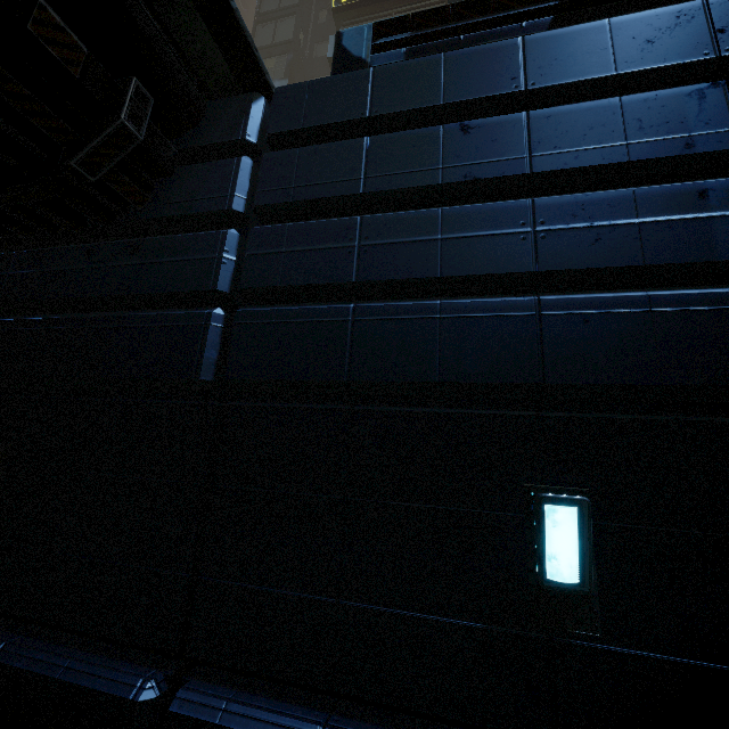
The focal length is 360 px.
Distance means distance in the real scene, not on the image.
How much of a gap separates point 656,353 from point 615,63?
2.72 m

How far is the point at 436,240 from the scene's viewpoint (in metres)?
3.21

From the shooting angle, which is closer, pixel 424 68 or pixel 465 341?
pixel 465 341

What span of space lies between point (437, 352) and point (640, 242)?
5.72ft

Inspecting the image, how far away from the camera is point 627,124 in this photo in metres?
3.07

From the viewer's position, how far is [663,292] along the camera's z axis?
105 inches

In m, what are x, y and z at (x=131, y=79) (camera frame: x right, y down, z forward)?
(-2.27, -2.78, 3.55)

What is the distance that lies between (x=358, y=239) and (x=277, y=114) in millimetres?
2035

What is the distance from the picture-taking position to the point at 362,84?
3930 mm

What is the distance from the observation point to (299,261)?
11.5 ft

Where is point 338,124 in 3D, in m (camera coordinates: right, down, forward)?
(-0.27, -2.56, 3.88)

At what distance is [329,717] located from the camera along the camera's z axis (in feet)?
8.55

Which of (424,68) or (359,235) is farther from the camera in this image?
(424,68)

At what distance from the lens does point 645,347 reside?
2.58 metres

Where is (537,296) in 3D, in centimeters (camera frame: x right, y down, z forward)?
(137, -54, 289)

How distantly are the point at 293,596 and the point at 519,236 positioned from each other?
11.3 feet

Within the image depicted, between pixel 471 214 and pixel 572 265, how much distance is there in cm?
94

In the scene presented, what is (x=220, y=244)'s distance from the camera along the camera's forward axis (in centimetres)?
380

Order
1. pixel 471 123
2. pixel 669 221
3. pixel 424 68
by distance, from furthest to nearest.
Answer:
1. pixel 424 68
2. pixel 471 123
3. pixel 669 221

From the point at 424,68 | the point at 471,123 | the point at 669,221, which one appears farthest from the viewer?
the point at 424,68

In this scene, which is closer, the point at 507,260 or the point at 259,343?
the point at 507,260

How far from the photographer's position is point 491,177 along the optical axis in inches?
128

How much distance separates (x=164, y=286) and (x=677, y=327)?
178 inches
